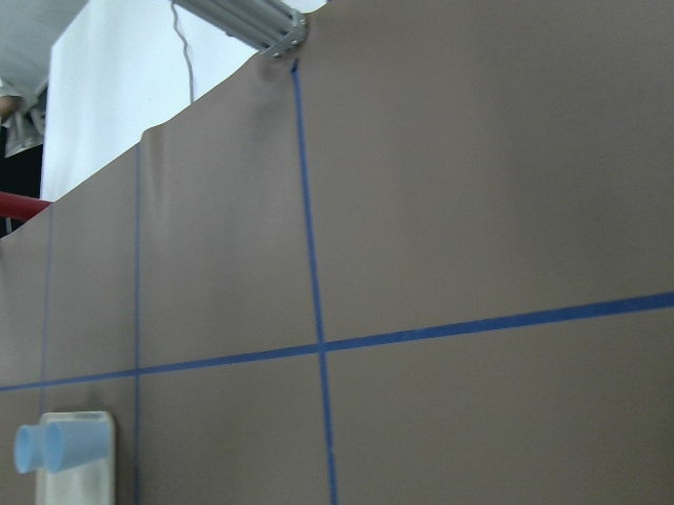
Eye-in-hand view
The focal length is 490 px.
Seen from the camera, the spot at pixel <222, 65> lies at a depth of 91.2 centimeters.
Seen from the camera, the spot at pixel <475, 396> lies at a depth of 40.4 centimeters.
Seen from the camera, the spot at pixel <125, 94> lies at a depth of 116.9 centimeters.
Seen from the camera, the spot at pixel <56, 148> lies at a depth of 143.7 centimeters.
Seen from the camera, the spot at pixel <351, 261> lies at a depth of 51.1 centimeters.
Seen from the camera, the spot at pixel <428, 91> lies at a depth of 47.5 centimeters.
The scene depth at the spot at pixel <21, 201> is 127.6 centimeters.
